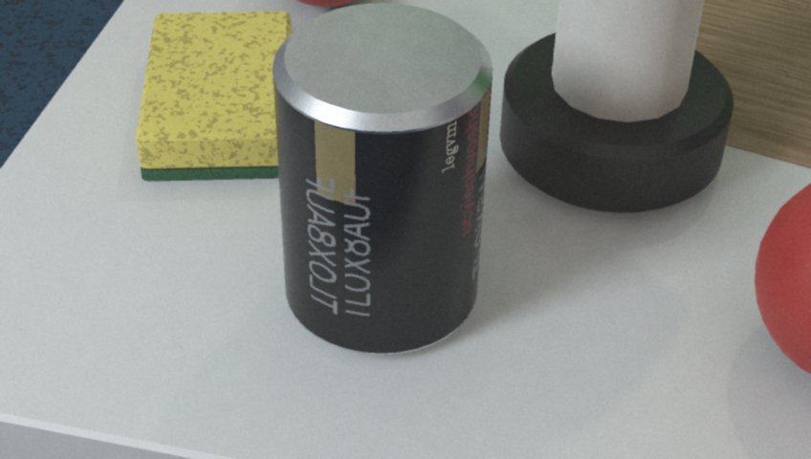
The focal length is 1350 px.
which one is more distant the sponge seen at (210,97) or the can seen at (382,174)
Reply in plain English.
It's the sponge.
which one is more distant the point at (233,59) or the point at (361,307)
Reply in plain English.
It's the point at (233,59).
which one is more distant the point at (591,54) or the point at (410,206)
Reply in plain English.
It's the point at (591,54).
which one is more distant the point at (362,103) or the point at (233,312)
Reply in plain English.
It's the point at (233,312).
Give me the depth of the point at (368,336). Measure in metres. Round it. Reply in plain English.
About 0.49 m from the camera.
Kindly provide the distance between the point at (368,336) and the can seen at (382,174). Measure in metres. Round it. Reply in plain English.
Looks like 0.08 m.
